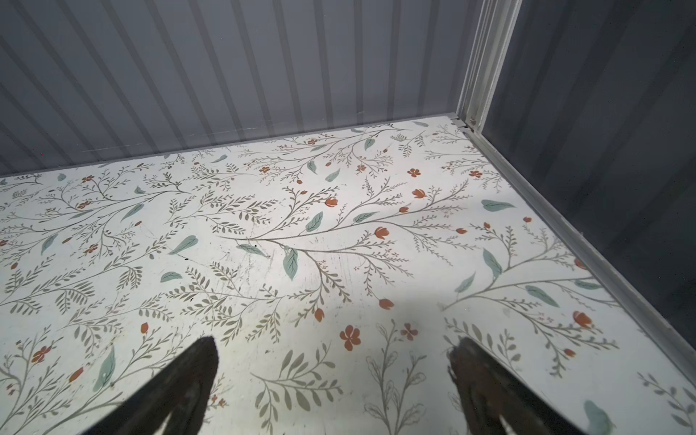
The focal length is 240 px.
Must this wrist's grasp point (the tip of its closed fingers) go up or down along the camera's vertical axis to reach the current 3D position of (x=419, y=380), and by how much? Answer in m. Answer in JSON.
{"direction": "down", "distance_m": 0.057}

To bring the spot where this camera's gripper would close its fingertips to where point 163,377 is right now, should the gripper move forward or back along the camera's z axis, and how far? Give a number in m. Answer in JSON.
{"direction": "back", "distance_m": 0.023}

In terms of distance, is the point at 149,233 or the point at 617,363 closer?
the point at 617,363

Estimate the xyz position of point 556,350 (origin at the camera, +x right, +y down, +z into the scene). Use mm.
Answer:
(155, 90, 170)

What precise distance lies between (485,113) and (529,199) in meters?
0.226

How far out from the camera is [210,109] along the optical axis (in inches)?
16.80

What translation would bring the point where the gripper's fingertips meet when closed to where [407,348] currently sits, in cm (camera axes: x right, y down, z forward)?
(5.5, 4.4, 8.6)

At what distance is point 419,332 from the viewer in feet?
0.614

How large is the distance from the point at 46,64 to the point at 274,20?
353 millimetres

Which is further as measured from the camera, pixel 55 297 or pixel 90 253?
pixel 90 253

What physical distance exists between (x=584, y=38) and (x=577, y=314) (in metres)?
0.262

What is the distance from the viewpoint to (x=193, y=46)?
36.6cm

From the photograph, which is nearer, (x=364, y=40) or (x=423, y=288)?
(x=423, y=288)

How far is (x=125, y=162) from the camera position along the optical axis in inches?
16.53

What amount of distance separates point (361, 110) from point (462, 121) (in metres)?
0.172

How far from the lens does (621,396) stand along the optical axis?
0.151 m

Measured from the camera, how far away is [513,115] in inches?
14.35

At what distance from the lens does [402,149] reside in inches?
14.23

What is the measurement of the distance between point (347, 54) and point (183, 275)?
0.370m

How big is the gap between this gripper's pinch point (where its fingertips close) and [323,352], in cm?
10.4

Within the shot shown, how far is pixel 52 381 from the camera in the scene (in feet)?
0.626

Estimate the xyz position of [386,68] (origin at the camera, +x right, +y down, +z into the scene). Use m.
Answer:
(0.086, -0.224, 0.405)

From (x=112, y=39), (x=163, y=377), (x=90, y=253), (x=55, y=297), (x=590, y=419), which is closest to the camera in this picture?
(x=163, y=377)

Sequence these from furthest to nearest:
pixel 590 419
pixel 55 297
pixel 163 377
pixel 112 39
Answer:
1. pixel 112 39
2. pixel 55 297
3. pixel 590 419
4. pixel 163 377

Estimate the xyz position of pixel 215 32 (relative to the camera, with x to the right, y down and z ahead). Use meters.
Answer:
(-0.175, -0.248, 0.357)

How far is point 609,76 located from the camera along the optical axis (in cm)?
23.4

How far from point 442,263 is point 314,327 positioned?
128 millimetres
